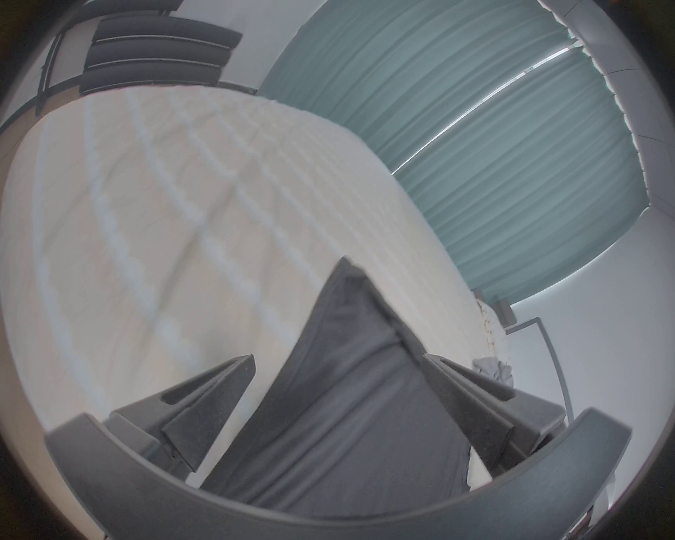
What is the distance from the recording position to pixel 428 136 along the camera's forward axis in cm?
107.5

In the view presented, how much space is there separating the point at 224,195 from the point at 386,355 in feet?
0.989

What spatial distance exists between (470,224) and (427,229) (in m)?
0.622

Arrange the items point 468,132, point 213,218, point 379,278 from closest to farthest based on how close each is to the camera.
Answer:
point 213,218, point 379,278, point 468,132

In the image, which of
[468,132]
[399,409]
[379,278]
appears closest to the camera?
[399,409]

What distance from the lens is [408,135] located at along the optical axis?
112.9cm

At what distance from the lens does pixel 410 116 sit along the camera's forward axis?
3.453ft

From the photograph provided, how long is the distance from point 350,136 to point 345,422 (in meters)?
1.168

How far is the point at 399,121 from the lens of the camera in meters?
1.101

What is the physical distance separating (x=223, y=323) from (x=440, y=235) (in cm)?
164.7

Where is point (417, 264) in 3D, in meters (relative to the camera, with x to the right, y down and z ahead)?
(0.251, -0.019, 0.541)

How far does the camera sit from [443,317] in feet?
1.649

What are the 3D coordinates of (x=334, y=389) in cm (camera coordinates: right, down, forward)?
(-0.2, 12.2, 16.8)

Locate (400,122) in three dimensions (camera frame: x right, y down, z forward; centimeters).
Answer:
(48.7, -111.7, 109.8)

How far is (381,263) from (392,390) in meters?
0.237

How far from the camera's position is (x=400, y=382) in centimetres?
24.0

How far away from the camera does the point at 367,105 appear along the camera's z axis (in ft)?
3.660

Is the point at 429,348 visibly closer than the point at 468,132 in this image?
Yes

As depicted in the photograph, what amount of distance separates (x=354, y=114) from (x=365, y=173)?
3.398 feet

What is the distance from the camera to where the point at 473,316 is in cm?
88.2

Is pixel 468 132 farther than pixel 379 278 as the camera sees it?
Yes

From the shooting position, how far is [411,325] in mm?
341

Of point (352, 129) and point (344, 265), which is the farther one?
point (352, 129)
